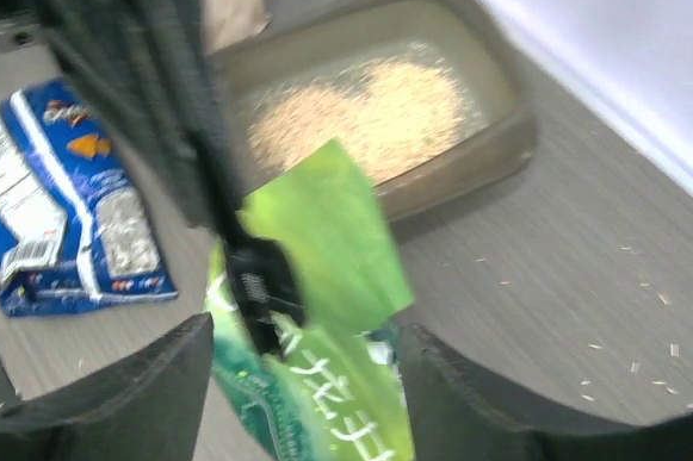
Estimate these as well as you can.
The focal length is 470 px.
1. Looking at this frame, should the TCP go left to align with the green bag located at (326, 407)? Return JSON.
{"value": false}
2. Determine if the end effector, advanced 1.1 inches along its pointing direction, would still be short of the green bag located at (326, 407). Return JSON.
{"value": true}
